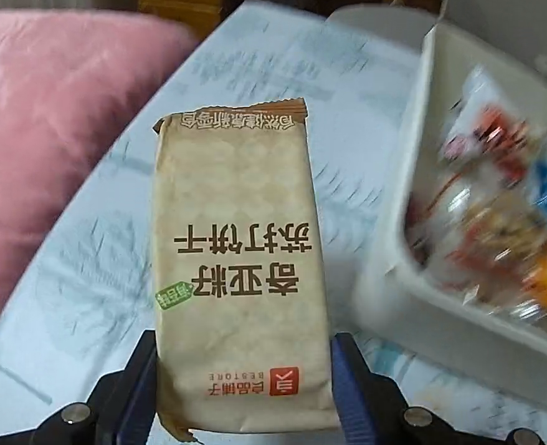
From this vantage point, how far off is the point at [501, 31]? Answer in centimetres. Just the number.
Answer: 71.9
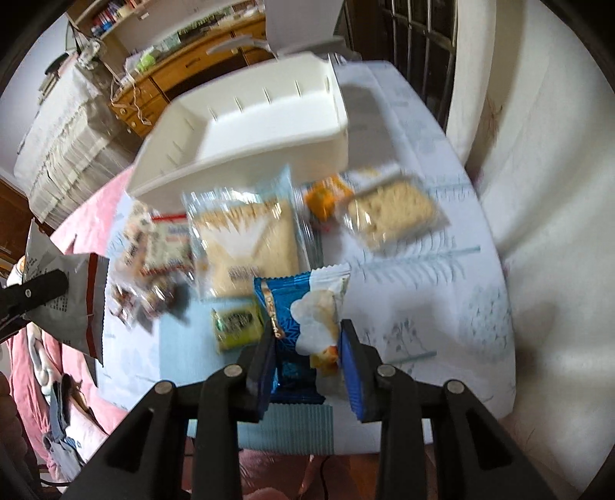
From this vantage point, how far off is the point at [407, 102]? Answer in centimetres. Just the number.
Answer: 30.6
